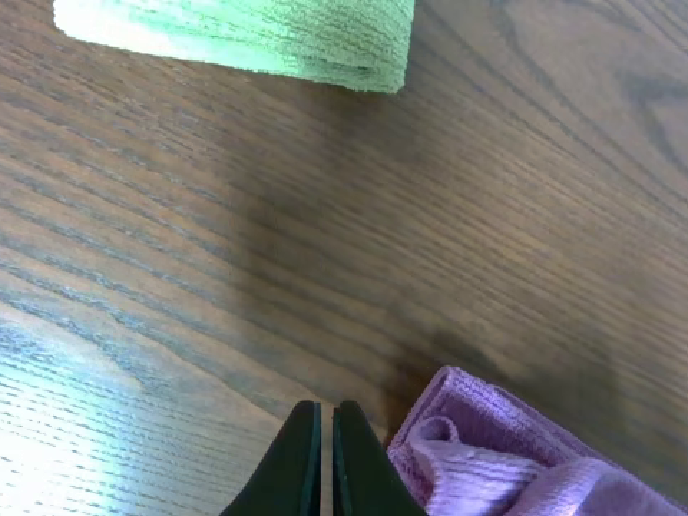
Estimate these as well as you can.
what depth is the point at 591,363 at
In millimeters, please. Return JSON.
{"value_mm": 268}
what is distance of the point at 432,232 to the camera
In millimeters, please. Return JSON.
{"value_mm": 237}
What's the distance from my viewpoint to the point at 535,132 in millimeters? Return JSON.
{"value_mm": 261}
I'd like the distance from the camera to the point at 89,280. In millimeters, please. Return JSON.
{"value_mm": 184}
